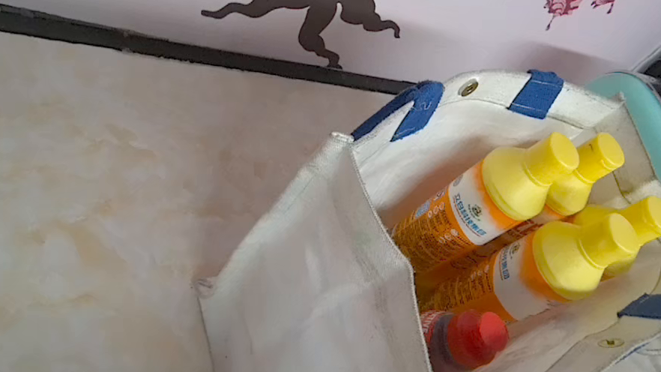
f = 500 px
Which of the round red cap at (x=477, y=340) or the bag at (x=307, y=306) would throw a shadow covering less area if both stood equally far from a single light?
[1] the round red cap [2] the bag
1
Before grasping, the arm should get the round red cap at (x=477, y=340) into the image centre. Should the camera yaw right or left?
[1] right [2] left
1
